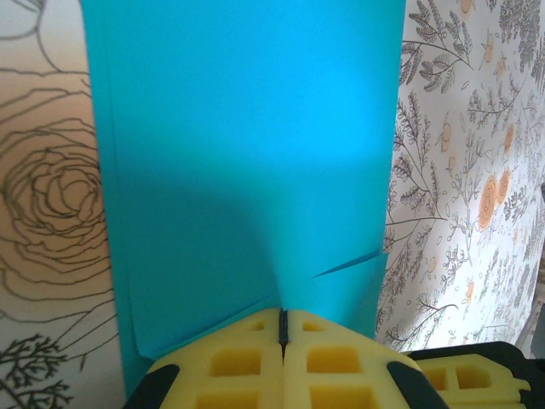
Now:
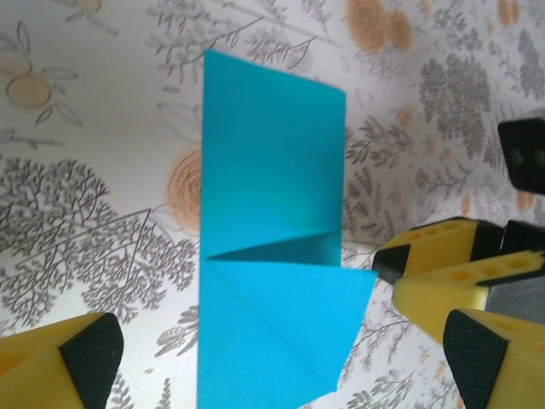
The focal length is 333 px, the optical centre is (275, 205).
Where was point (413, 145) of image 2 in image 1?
[471, 50]
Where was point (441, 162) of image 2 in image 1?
[495, 78]
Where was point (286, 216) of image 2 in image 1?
[286, 209]
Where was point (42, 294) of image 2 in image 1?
out of view
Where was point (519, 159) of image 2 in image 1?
moved
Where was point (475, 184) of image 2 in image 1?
[520, 108]
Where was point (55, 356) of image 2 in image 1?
on the gripper
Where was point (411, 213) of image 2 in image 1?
[459, 161]
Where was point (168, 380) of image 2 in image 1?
out of view
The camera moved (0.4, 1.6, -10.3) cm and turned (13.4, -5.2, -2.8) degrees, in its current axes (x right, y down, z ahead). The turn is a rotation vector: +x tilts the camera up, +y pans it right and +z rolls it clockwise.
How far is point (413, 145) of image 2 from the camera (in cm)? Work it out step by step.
In image 1: (471, 50)
Lens distortion: small
Corrected for the turn = (471, 50) rotated by (-13.4, 5.2, 2.8) degrees = (503, 141)
Parallax in x = 503 - 413 = 90 px
Pixels from centre = 503 - 275 = 228 px
Depth = (focal length * move right - pixels from centre * move ahead) / parallax = (333 * 0.4 - 228 * (-10.3)) / 90 = (133.2 - (-2348.4)) / 90 = 2481.6 / 90 = 27.6 cm
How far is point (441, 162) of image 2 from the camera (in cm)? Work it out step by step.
In image 1: (495, 78)
Lens distortion: small
Corrected for the turn = (495, 78) rotated by (-13.4, 5.2, 2.8) degrees = (531, 167)
Parallax in x = 531 - 441 = 90 px
Pixels from centre = 531 - 275 = 256 px
Depth = (focal length * move right - pixels from centre * move ahead) / parallax = (333 * 0.4 - 256 * (-10.3)) / 90 = (133.2 - (-2636.8)) / 90 = 2770 / 90 = 30.8 cm
